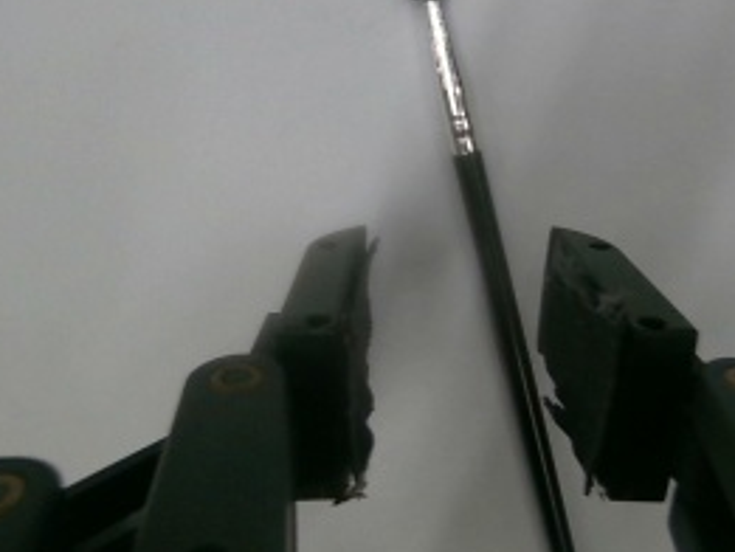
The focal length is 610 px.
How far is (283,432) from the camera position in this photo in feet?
0.209

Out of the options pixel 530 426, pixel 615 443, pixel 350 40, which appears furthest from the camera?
pixel 530 426

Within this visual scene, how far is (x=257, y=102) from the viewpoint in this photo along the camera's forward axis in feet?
0.391

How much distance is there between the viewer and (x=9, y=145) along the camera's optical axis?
12.0cm

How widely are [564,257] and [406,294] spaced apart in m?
0.045

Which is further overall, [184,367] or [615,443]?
[184,367]

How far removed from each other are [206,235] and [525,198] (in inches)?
2.60

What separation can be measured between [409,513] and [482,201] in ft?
0.246

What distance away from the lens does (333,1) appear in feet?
0.377

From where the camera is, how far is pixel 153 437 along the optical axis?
0.448ft

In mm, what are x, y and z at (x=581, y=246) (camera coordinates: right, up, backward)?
(32, 4, -90)

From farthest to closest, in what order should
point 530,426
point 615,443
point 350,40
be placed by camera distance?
point 530,426 > point 350,40 > point 615,443

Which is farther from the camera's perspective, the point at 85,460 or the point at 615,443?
the point at 85,460

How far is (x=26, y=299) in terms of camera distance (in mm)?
128

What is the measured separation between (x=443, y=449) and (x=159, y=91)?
0.097 metres

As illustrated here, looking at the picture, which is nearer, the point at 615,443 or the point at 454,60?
the point at 615,443

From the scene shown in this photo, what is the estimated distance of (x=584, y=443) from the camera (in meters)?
0.081

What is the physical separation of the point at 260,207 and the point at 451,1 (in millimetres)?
55

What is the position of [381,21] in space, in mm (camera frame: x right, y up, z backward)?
(3, 49, -116)

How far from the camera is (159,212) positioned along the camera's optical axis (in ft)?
0.407

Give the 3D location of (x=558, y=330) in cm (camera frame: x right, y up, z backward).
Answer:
(2.9, -0.8, -9.2)

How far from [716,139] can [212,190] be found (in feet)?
0.346

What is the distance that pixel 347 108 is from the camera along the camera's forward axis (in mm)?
120
